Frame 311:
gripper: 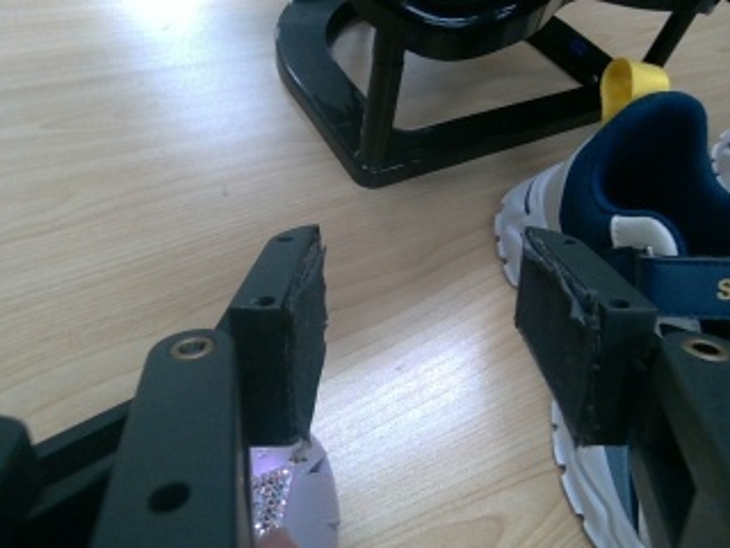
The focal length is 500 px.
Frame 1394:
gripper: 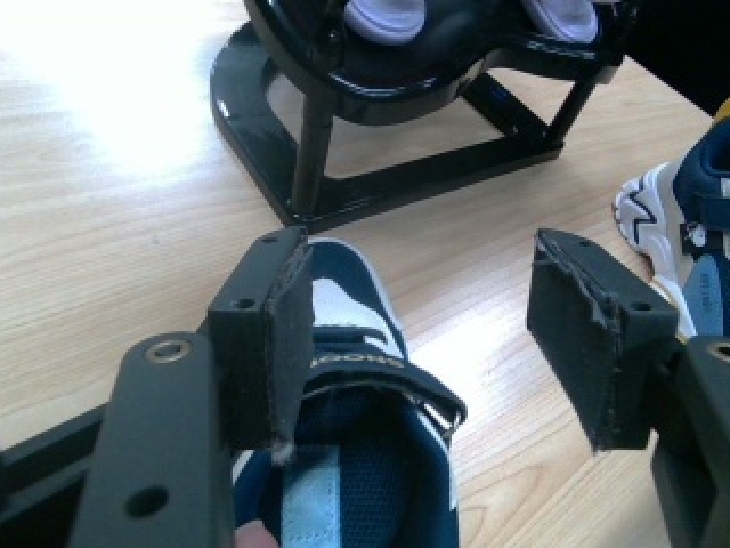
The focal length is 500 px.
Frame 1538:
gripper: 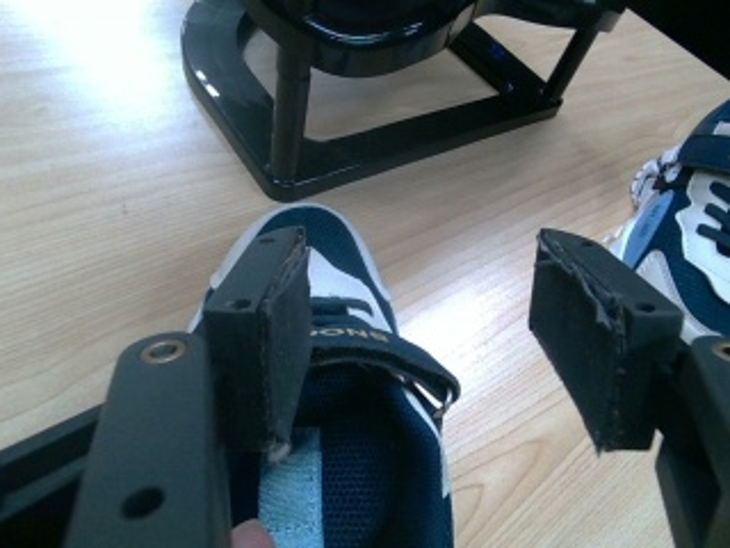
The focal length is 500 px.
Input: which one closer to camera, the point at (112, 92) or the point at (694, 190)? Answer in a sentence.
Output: The point at (694, 190) is the nearer one.
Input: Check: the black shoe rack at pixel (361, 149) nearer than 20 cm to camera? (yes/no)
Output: no
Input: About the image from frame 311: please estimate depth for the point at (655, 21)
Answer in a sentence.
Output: The point at (655, 21) sits about 48.9 cm away.
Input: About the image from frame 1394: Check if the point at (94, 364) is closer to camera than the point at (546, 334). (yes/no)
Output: no
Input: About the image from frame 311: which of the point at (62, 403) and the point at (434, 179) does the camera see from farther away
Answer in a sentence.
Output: The point at (434, 179), it's more distant.
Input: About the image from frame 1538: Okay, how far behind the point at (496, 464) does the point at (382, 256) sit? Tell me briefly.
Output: Estimated 5.8 cm.
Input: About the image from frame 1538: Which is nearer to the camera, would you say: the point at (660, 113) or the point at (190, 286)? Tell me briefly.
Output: Looks like the point at (190, 286).
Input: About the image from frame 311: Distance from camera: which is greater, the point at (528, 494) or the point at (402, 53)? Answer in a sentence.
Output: The more distant is the point at (402, 53).
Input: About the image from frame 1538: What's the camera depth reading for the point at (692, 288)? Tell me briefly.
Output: Depth: 25.1 cm.
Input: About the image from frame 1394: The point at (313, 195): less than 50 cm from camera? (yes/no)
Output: yes
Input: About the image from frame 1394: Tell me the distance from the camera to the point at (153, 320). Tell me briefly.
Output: 25.4 cm or so.
